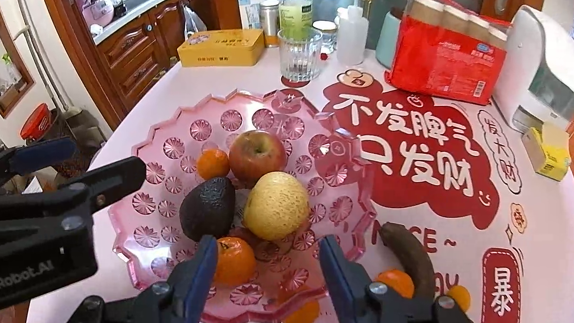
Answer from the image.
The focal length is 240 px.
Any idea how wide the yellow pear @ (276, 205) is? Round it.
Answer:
Measured across, the yellow pear @ (276, 205) comes to 6 centimetres.
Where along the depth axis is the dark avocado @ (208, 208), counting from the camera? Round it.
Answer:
The camera is separated from the dark avocado @ (208, 208) by 23 centimetres.
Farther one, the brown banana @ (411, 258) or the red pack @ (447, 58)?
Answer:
Given the brown banana @ (411, 258) and the red pack @ (447, 58), the farther one from the lens is the red pack.
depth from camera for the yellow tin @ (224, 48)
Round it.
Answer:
Looking through the camera, the yellow tin @ (224, 48) is about 46 centimetres away.
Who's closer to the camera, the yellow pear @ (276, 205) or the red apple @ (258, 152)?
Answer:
When the yellow pear @ (276, 205) and the red apple @ (258, 152) are compared by distance to the camera, the closer is the yellow pear.
